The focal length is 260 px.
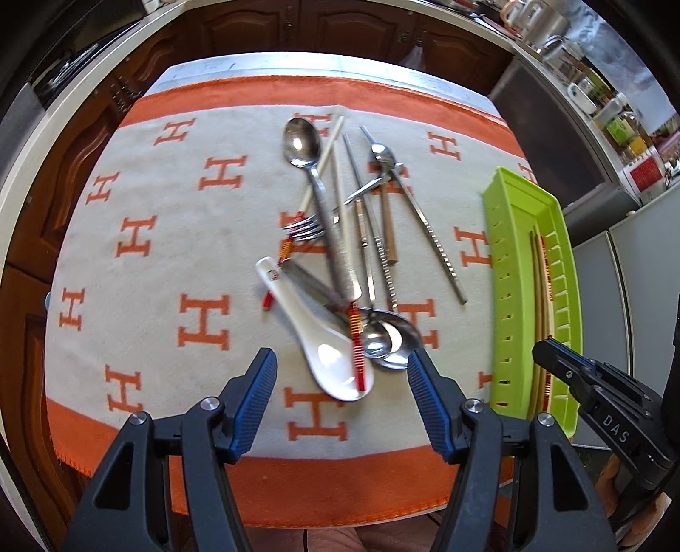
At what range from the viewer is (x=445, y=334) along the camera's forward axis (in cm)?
21.3

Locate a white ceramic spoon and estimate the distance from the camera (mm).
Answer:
(315, 336), 187 mm

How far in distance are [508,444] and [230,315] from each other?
7.63 inches

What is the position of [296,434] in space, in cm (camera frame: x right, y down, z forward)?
(-3.2, 11.0, 17.4)

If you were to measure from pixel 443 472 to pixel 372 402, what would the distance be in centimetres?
10.3

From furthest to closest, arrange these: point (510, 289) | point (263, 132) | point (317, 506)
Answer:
point (263, 132)
point (510, 289)
point (317, 506)

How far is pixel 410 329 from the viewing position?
0.194m

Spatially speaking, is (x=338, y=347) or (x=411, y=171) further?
(x=411, y=171)

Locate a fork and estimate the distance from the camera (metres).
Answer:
(304, 225), 0.215 metres

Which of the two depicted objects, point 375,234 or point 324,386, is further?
point 375,234

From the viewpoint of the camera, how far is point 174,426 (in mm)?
66

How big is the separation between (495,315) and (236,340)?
237 millimetres

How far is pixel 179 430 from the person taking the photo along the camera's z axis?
0.065 m

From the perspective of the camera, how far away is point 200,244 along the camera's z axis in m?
0.203

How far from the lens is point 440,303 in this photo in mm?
221

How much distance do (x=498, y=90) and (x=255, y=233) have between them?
3.348 ft

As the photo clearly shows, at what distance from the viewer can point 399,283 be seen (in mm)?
220

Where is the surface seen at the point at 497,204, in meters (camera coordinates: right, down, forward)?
(0.171, -0.091, 0.235)

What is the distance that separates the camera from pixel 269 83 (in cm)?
27.5
